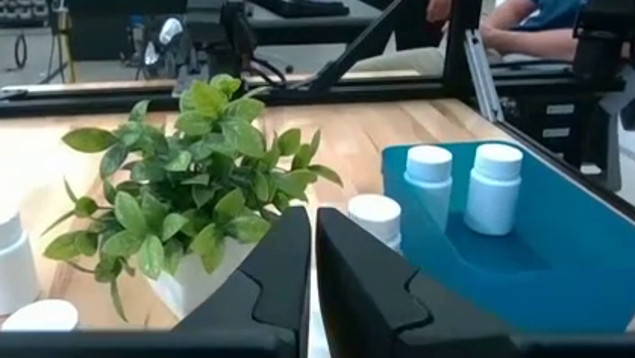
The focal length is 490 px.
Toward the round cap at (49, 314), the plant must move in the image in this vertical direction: down.
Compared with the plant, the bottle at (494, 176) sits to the right in the photo.
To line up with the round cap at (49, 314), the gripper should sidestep left.
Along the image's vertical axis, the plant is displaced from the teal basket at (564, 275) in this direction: up.
